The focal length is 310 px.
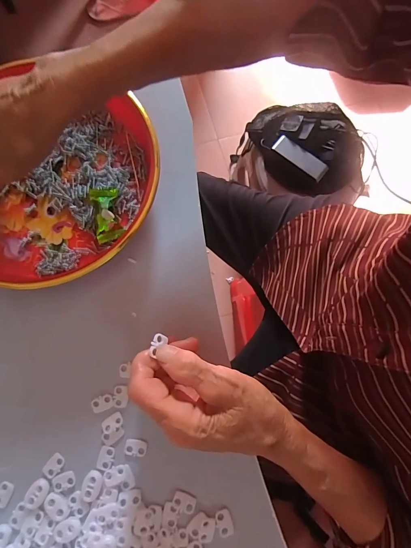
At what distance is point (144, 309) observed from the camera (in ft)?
0.94

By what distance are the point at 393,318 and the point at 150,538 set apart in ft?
0.85

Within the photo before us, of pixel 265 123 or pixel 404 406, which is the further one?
pixel 265 123

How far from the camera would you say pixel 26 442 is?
0.26 meters

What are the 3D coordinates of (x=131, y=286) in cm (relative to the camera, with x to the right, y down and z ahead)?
(-6.8, 1.2, 29.1)

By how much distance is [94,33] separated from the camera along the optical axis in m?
1.23

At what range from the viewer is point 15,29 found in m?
1.25

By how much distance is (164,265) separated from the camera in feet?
0.98

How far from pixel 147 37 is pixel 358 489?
1.175ft

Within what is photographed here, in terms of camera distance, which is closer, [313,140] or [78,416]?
[78,416]

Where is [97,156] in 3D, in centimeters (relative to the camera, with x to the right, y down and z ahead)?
(-10.6, -11.5, 30.7)

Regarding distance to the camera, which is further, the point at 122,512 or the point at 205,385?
the point at 122,512

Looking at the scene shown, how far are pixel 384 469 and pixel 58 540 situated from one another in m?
0.27

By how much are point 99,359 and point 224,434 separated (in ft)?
0.44

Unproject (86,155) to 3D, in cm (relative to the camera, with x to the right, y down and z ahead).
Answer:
(-11.6, -11.6, 30.5)

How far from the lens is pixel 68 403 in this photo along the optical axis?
0.889 ft

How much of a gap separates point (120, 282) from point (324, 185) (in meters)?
0.60

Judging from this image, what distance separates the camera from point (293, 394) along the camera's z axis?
413 mm

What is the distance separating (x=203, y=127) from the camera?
1101 millimetres

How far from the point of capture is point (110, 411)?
0.878 ft

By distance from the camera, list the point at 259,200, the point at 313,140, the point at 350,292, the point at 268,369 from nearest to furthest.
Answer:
the point at 350,292 < the point at 268,369 < the point at 259,200 < the point at 313,140

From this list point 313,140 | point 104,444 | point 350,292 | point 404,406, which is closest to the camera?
point 404,406

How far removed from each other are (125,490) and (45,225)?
242mm
